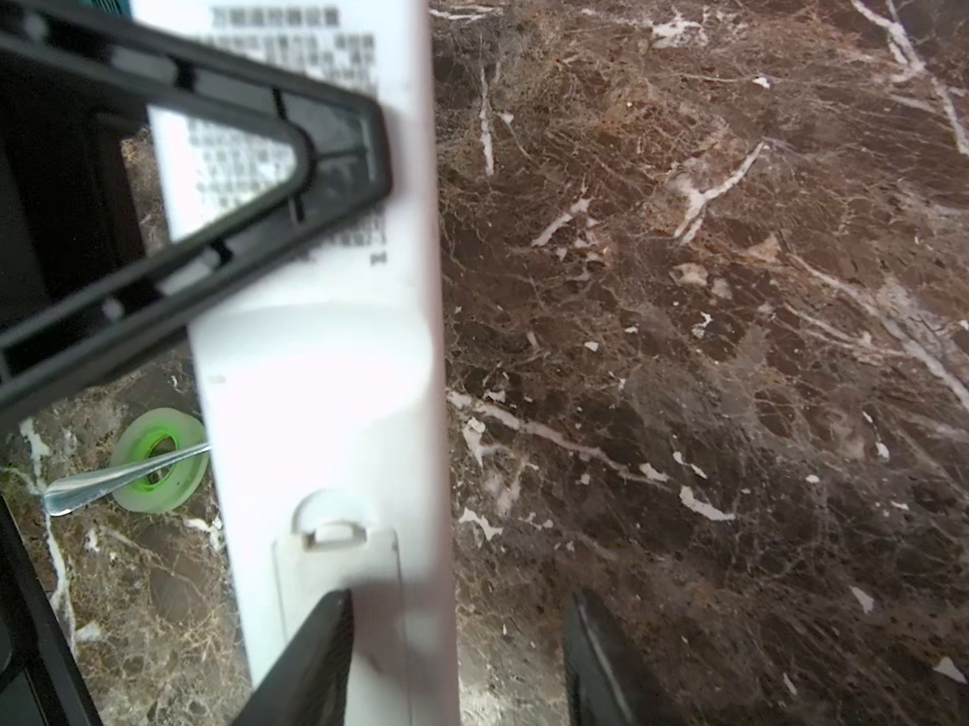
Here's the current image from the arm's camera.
(1) To reach the battery cover at (342, 572), which is stationary, would the metal spoon at (109, 481) move closer to the camera or farther from the camera?
Solution: closer
(2) Getting the battery cover at (342, 572) to the metal spoon at (109, 481) means moving it which way on screen, right or left?
Solution: left
(3) Should the green tape roll at (184, 478) be slid right or left to be centred horizontally, assuming the camera doesn't move?
Solution: right
(4) Advancing 9 centimeters: do the gripper fingertips stop short of the green tape roll at (184, 478)?
Solution: Yep.
